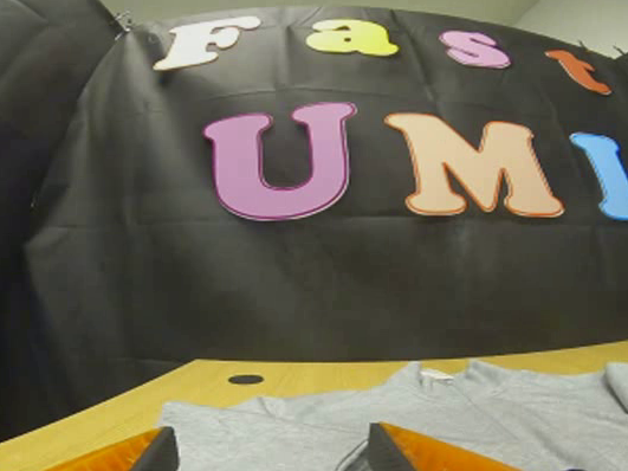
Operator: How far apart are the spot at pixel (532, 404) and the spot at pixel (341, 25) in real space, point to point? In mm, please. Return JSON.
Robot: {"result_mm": 919}
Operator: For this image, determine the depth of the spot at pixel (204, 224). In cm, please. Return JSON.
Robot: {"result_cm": 67.7}
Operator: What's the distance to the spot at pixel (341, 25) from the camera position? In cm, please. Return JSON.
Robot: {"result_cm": 79.0}
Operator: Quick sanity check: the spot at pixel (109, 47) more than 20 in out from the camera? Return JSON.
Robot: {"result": true}
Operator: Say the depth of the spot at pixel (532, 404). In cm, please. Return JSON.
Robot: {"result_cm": 28.3}
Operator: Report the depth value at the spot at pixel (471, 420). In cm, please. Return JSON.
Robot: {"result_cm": 27.0}
